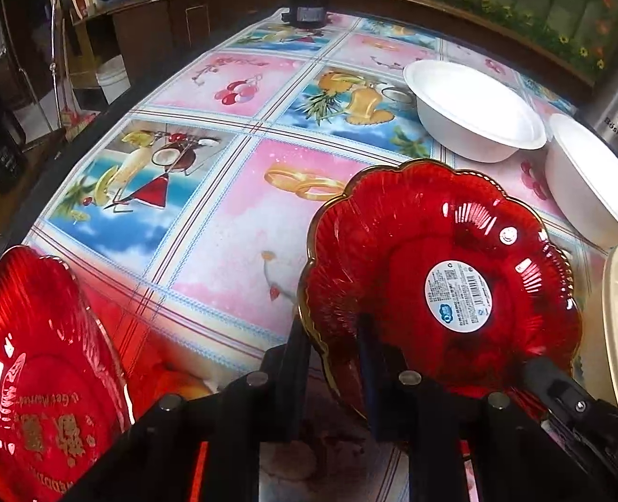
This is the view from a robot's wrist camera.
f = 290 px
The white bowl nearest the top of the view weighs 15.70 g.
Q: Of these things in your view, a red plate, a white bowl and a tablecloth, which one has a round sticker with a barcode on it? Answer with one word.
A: Plate
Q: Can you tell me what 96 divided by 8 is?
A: It's 12
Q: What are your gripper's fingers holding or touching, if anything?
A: Seemingly the gold-edged red plate's rim
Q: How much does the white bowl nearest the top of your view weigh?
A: The white bowl nearest the top of the view weighs 15.70 g.
Q: Work out how far the fruit-print tablecloth near column 223, row 192 is from the camera's viewpoint.
A: 17.7 cm
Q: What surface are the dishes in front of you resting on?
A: They are on a table covered with a colourful patterned cloth.
